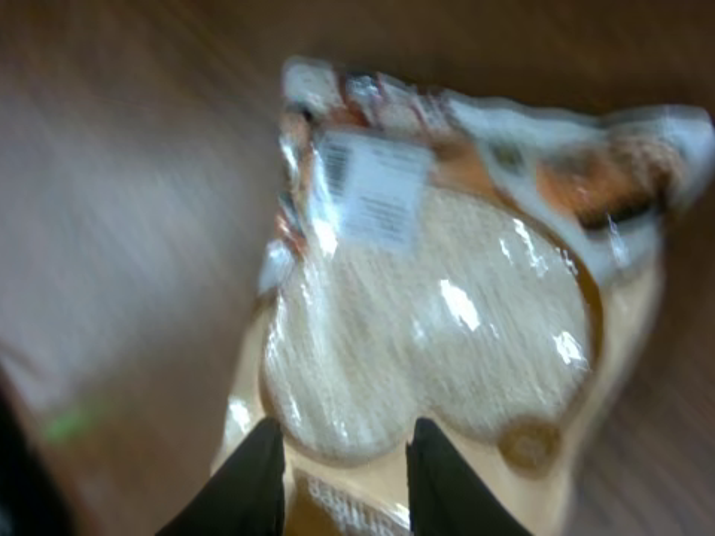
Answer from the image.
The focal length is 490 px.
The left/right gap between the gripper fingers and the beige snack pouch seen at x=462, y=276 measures 0.048 meters right.
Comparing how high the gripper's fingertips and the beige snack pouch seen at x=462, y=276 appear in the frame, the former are lower.
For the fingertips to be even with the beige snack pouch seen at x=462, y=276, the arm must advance 0.103 meters.
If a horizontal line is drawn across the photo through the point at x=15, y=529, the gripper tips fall above it.
